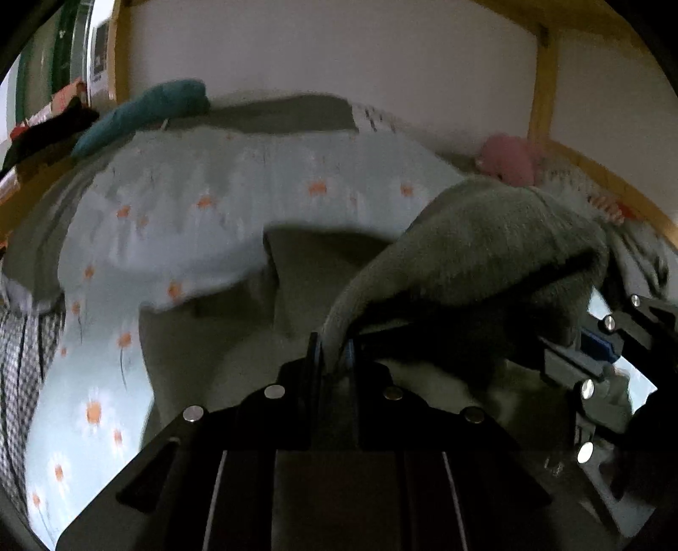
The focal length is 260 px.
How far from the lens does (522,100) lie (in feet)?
2.695

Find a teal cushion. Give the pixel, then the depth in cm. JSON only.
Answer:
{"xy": [144, 110], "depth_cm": 40.8}

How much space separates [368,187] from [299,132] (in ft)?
1.039

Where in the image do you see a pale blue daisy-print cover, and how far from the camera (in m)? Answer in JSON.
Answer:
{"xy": [191, 212], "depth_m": 0.278}

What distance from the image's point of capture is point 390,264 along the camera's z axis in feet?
0.323

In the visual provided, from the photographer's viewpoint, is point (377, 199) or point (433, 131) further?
point (433, 131)

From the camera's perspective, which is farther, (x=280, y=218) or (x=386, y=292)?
(x=280, y=218)

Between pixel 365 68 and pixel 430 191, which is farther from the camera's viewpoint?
pixel 365 68

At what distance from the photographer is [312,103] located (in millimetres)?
647

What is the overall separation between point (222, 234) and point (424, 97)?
3.318ft

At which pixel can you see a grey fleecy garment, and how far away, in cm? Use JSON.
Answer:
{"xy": [487, 250], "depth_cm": 8.0}

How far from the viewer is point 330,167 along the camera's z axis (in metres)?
0.352

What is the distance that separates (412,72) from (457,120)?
0.982 feet

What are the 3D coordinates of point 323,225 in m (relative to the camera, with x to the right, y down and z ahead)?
(-0.016, -0.071, 0.307)

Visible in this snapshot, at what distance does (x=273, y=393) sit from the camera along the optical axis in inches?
3.06

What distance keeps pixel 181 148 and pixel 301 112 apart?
1.213 ft

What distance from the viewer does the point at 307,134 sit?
1.673ft

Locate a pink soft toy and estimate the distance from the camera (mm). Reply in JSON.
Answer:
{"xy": [509, 159], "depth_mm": 696}

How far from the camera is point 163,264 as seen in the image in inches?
10.29

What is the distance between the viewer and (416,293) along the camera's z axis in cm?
9.4

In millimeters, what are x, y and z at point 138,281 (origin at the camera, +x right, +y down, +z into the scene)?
(-243, -5, 254)
